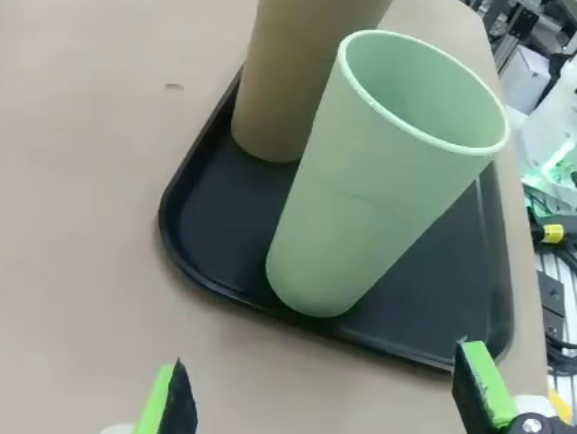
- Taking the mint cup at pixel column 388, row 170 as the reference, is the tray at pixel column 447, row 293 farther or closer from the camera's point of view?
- farther
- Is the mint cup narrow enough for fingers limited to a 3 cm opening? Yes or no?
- no
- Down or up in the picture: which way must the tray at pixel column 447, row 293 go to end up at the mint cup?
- up
